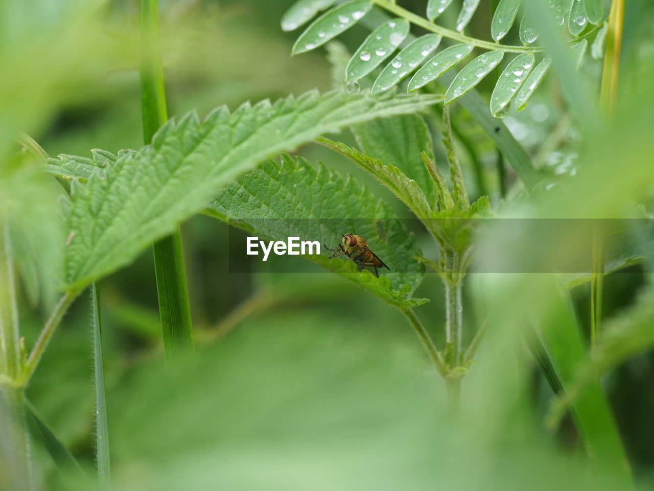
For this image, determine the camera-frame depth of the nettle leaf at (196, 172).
approx. 115 mm
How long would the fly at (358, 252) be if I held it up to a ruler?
approx. 12 mm
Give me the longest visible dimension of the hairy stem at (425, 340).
approx. 13 mm
